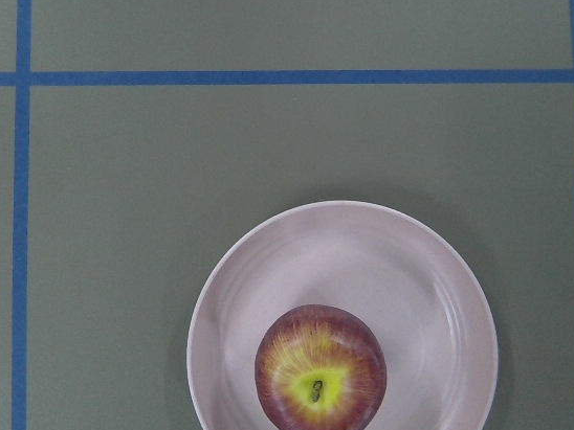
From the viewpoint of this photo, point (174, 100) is 0.35 m away.
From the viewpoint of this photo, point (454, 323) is 0.34 m away.
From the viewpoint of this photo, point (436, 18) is 0.35 m away.
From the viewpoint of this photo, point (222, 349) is 0.34 m away.
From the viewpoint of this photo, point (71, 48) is 0.35 m away.
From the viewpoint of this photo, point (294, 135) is 0.35 m away.
